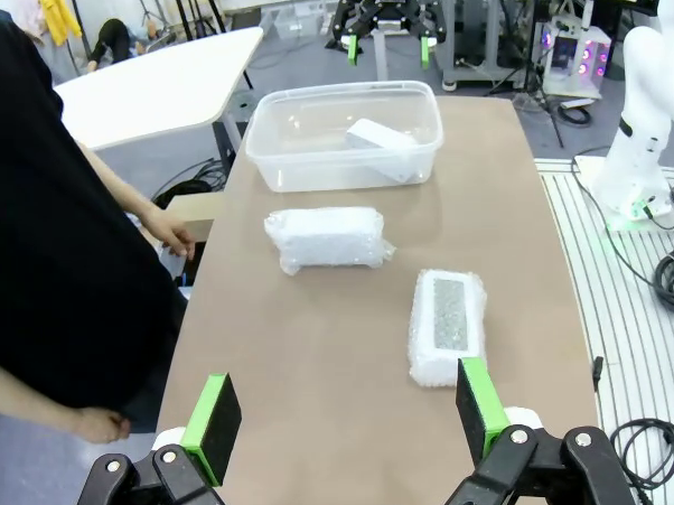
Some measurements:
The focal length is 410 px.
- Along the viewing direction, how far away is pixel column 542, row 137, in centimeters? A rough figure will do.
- The z-distance from the camera to pixel column 542, row 137 is 207 cm.
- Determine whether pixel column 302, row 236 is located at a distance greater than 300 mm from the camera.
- Yep.
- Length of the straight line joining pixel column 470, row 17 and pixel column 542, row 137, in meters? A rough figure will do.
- The distance of pixel column 470, row 17 from pixel column 542, row 137 is about 1.06 m.
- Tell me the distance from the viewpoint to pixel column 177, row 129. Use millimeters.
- Pixel column 177, row 129 has a depth from the camera of 959 mm.
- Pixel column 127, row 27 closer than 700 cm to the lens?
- Yep.
